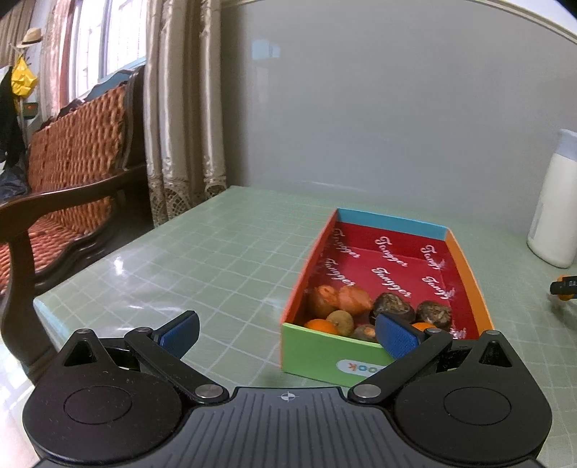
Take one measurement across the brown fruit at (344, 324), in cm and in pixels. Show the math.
Real size ≈ 2.4 cm
Opposite edges: (333, 311), (352, 332)
Size in the image = √((352 − 333)² + (332 − 311)²) = 28 px
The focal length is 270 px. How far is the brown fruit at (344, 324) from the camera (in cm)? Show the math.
Depth = focal length × real size ÷ size in the image = 270 × 2.4 ÷ 28 = 23.1 cm
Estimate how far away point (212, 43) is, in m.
0.492
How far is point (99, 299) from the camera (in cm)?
25.6
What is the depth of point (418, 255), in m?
0.351
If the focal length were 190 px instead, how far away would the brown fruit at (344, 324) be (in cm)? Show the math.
Depth = focal length × real size ÷ size in the image = 190 × 2.4 ÷ 28 = 16.3 cm
